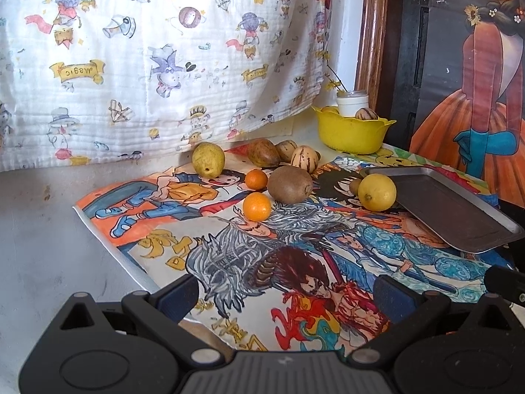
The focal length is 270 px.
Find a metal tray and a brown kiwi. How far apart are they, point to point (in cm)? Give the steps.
Metal tray: at (475, 228), depth ≈ 36.1 cm
Brown kiwi: at (290, 185), depth ≈ 35.3 cm
Offset in the image plane ≈ 30.2 cm
Depth offset = 36.1 - 35.3 = 0.8 cm
Total distance = √(offset in the image plane² + depth offset²) = √(30.2² + 0.8²) = 30.2 cm
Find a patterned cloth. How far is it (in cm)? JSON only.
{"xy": [114, 59], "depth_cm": 25.1}
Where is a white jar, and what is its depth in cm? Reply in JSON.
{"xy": [350, 101], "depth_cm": 61.5}
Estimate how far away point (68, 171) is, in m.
0.28
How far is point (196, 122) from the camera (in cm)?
39.8
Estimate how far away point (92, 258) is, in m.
0.23
